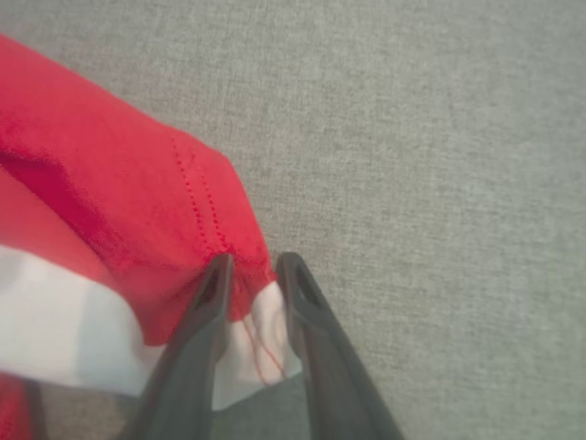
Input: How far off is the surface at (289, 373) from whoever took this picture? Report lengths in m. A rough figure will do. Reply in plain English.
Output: 0.09 m, roughly.
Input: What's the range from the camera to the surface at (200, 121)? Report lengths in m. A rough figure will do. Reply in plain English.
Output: It's roughly 0.10 m from the lens.
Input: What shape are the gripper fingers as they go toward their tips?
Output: They are long and taper to narrow tips.
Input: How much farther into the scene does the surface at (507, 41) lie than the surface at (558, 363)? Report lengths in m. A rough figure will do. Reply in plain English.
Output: Just about 0.04 m.
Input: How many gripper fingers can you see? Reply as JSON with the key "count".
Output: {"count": 2}
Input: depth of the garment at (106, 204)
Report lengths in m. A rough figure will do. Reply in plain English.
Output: 0.08 m or so.
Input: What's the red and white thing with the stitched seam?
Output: It's a piece of red and white fabric, probably a garment.
